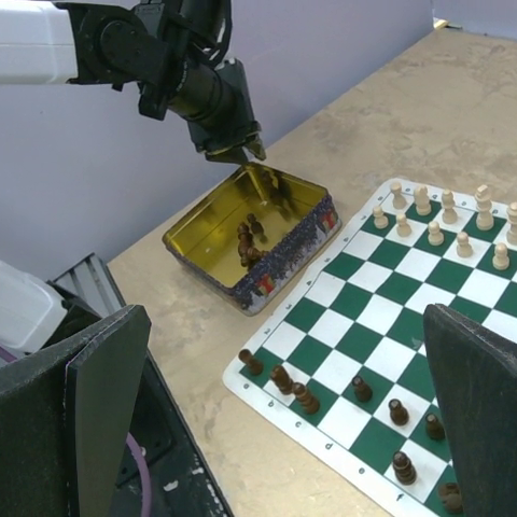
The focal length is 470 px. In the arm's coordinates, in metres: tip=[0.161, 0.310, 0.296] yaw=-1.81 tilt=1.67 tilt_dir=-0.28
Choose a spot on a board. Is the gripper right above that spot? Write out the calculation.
Board: at (343, 331)
Going straight down, the gripper lands: below the image
Offset right in the image ≈ -0.044 m
Offset up in the image ≈ 0.200 m
Image right, in the arm's axes = (cos(yaw), sin(yaw)) = (cos(-1.81), sin(-1.81)) = (-0.237, -0.972)
Image up, in the arm's axes = (-sin(yaw), cos(yaw)) = (0.972, -0.237)
Move = offset right · image right + offset up · image up = -0.044 · (-0.237, -0.972) + 0.200 · (0.972, -0.237) = (0.205, -0.005) m
New position = tip + move = (0.161, 0.310) + (0.205, -0.005) = (0.366, 0.305) m
Length of the move = √(0.205² + (-0.005)²) = 0.205 m
Lined up (within 0.02 m)? 0.205 ≥ 0.02, so no
